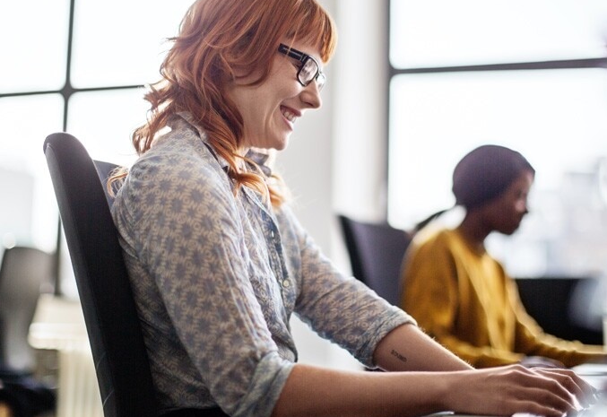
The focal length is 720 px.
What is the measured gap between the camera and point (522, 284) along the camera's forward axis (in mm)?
2389

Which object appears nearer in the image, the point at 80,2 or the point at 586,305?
the point at 586,305

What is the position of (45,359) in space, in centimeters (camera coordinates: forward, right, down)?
(360, -127, 74)

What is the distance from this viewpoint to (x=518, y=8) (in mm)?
3131

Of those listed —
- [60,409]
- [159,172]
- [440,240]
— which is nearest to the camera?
[159,172]

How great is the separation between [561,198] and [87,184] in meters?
2.25

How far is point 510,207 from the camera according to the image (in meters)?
2.04

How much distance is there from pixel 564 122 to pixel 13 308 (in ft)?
7.89

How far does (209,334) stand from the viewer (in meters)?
0.75

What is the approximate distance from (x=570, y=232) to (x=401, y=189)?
8.86ft

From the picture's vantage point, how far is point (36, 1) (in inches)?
157

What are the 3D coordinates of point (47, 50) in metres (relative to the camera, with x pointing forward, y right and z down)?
(3.92, -1.37, -0.85)

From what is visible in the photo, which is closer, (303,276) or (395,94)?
(303,276)

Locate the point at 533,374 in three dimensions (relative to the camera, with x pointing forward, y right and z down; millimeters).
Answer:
(729, 234, 168)

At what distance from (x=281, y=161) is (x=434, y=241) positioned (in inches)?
45.0

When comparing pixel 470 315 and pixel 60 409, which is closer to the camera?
pixel 470 315

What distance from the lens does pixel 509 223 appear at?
207 centimetres

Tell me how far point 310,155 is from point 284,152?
0.37 feet

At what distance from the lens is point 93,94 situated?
12.4 ft

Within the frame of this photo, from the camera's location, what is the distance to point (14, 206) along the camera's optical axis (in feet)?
12.5

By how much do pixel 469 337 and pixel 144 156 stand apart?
4.30ft

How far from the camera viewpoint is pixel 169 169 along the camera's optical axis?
32.7 inches

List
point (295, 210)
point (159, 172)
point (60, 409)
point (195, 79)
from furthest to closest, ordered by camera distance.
1. point (60, 409)
2. point (295, 210)
3. point (195, 79)
4. point (159, 172)
